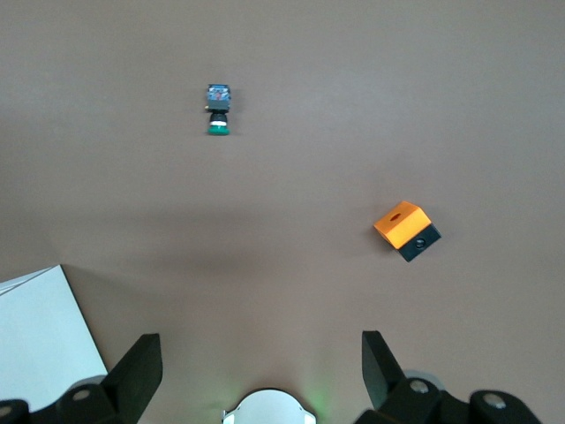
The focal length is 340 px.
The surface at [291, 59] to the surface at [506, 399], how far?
57.0 centimeters
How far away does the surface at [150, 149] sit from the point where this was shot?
59.5 centimeters
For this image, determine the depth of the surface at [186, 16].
55.4 centimeters
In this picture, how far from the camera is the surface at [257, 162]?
60.2 centimeters
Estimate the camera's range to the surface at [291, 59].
57.0 centimeters
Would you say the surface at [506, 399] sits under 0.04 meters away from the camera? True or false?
false
